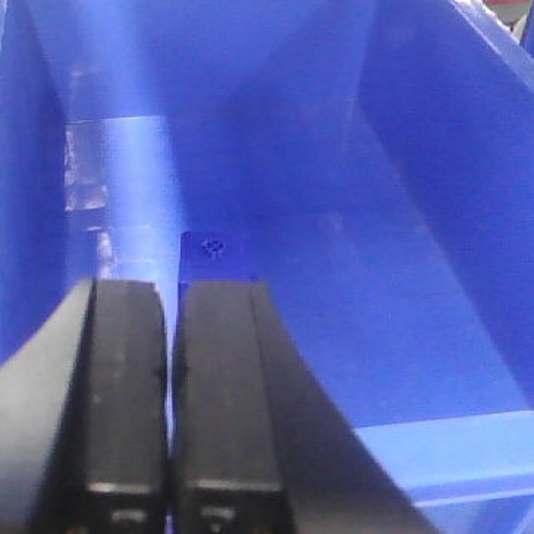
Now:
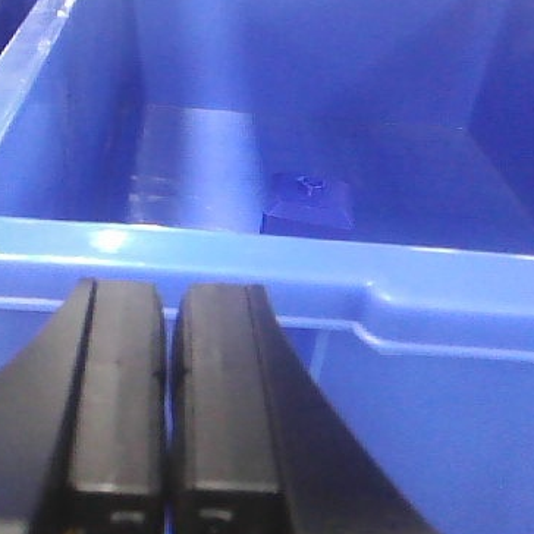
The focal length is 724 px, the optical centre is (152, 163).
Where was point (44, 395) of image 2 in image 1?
on the gripper
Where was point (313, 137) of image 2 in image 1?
[222, 133]
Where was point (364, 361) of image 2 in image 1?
hidden
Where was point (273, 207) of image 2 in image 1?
[185, 273]
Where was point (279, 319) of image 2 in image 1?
hidden
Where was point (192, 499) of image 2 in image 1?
on the gripper
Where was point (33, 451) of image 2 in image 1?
on the gripper
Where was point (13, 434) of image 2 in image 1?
on the gripper
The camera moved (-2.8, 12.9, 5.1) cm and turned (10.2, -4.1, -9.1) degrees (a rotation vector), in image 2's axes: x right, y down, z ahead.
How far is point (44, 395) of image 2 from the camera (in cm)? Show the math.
Match in image 1: it moves with the camera, so can't triangulate
Depth by eye ≈ 8.4 cm
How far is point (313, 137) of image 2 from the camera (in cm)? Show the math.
Match in image 1: (222, 133)
Lens distortion: small
Without the rotation = (222, 133) rotated by (-10.2, 4.1, 9.1) degrees = (269, 278)
Parallax in y = 278 − 137 = 141 px
Pixels from centre = 278 − 163 = 115 px
Depth = (focal length × move down − pixels from centre × move ahead) / parallax = (724 × 12.9 − 115 × 5.1) / 141 = (9339.6 − 586.5) / 141 = 8753.1 / 141 = 62.1 cm
